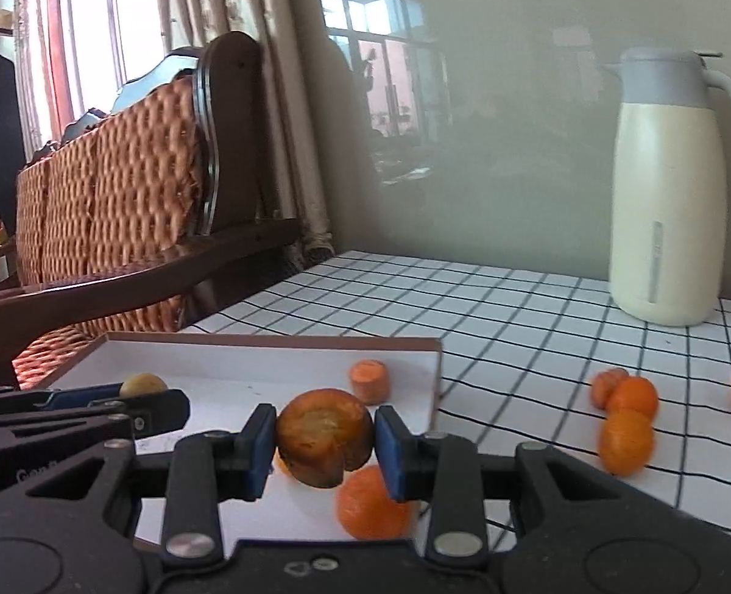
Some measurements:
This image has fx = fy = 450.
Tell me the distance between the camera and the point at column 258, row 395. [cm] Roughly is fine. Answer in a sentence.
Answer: The depth of the point at column 258, row 395 is 36 cm.
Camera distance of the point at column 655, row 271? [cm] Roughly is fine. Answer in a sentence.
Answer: By my estimate, the point at column 655, row 271 is 37 cm from the camera.
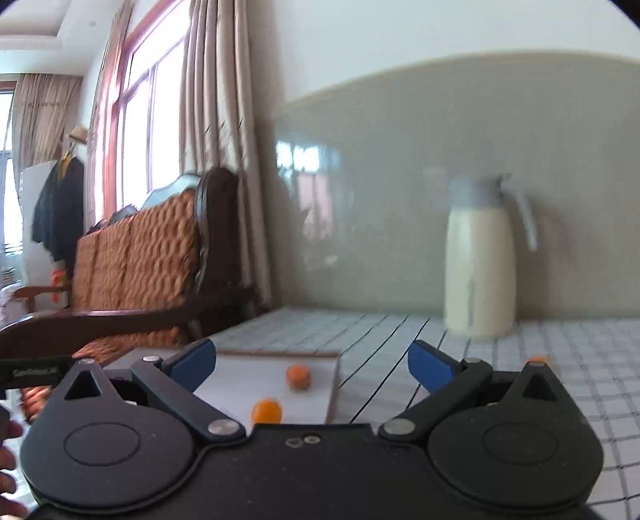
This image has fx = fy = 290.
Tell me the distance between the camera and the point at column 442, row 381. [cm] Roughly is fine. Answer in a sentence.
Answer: The depth of the point at column 442, row 381 is 10 cm.
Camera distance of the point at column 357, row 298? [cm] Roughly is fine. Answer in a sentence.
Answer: By my estimate, the point at column 357, row 298 is 71 cm from the camera.
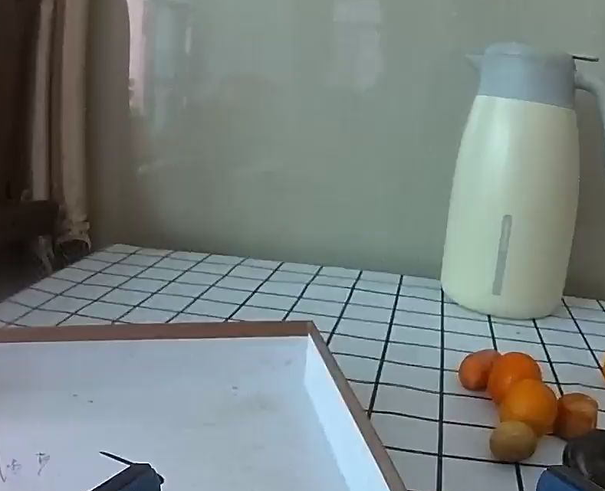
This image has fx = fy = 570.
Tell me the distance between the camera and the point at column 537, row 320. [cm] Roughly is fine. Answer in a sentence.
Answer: The depth of the point at column 537, row 320 is 54 cm.
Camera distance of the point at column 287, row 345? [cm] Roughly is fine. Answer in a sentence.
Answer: By my estimate, the point at column 287, row 345 is 37 cm from the camera.
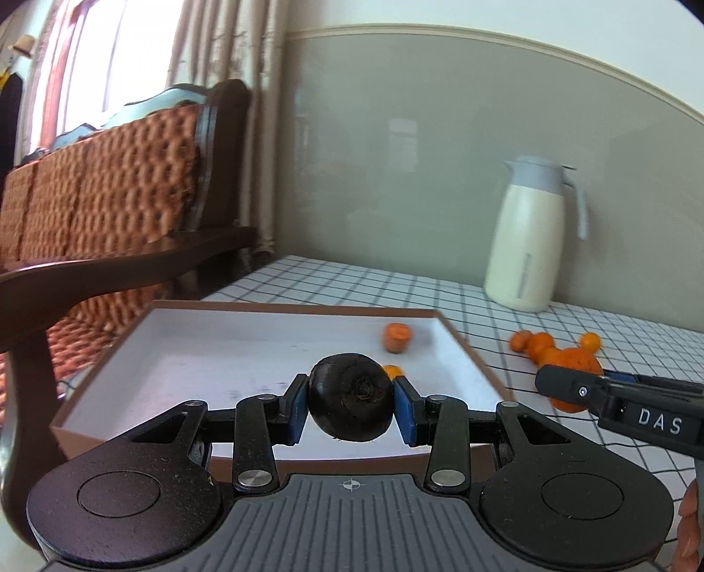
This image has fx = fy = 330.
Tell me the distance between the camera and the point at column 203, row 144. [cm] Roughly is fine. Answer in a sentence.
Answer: The depth of the point at column 203, row 144 is 55 cm.
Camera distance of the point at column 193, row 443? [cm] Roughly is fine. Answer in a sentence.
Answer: By my estimate, the point at column 193, row 443 is 7 cm from the camera.
